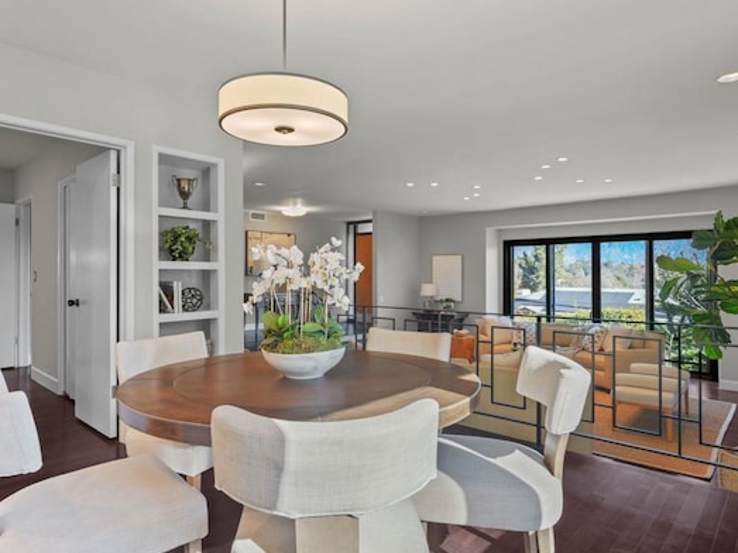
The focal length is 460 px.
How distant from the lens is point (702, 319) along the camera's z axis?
3331 millimetres

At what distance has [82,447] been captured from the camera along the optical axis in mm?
3028

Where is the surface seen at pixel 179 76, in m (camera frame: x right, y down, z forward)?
(-1.25, -1.32, 3.02)

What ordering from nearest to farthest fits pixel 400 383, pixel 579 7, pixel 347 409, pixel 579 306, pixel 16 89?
pixel 347 409, pixel 400 383, pixel 579 7, pixel 16 89, pixel 579 306

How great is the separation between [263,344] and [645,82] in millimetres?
2987

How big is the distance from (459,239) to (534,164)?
4.21m

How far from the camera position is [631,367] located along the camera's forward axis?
544cm

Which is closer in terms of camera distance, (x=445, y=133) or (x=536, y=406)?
(x=536, y=406)

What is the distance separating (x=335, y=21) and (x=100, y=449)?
2.97 metres

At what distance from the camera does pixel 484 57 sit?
107 inches

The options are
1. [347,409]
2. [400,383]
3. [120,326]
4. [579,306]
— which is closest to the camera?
[347,409]

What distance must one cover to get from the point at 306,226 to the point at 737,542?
8956 mm

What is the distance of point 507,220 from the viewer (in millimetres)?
8708

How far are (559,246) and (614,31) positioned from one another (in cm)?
662

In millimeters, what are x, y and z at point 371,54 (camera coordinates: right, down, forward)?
(16, -1296, 2692)

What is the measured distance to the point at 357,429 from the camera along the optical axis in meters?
0.88

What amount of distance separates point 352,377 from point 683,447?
12.9 ft

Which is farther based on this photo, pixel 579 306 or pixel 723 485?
pixel 579 306

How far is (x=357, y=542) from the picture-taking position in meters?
1.11

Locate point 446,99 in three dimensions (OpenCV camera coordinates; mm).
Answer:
(562, -1285, 3364)

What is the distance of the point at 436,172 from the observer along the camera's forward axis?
568 centimetres

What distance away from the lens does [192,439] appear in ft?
3.98

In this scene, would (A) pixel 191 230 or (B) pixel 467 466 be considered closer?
(B) pixel 467 466
